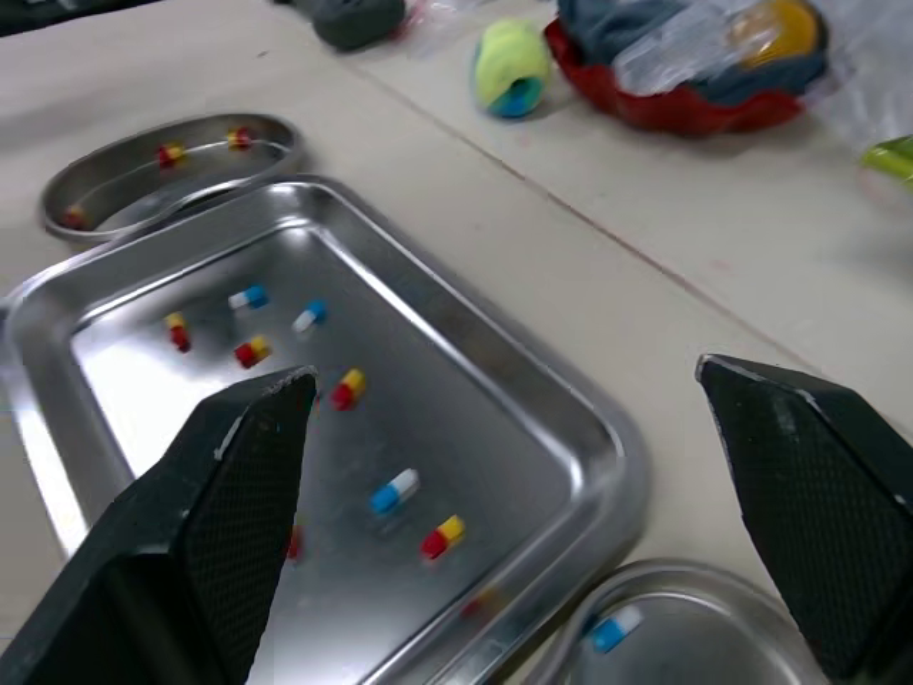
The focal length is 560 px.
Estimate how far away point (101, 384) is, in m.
0.286
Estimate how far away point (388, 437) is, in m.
0.263
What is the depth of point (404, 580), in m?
0.220
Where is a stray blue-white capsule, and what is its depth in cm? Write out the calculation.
Pixel: (401, 488)
Edges: (374, 508), (417, 476)
Apparent size = sqrt((417 - 374)^2 + (508 - 476)^2) = 54 px
Physical size: about 2.3 cm
Distance = focal length * physical size / apparent size = 560 * 2.3 / 54 = 23.9 cm
